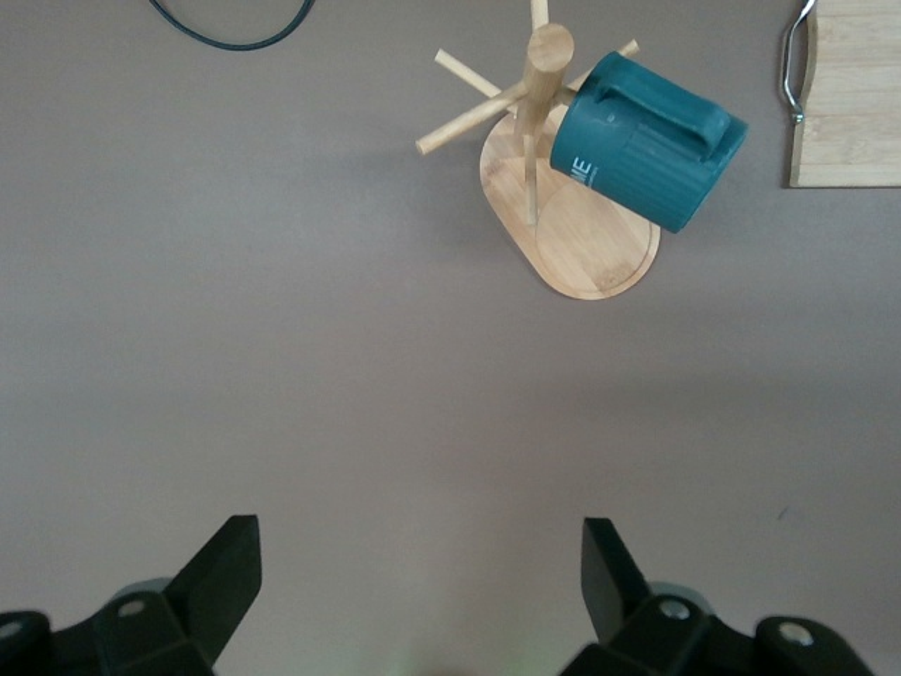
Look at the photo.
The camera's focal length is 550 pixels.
Operator: What's the depth of the teal cup at (649,144) in this frame? A rough figure will do.
Robot: The depth is 0.31 m.
Operator: open gripper how much for the teal cup at (649,144)? A rough figure will do.
Robot: 0.09 m or so.
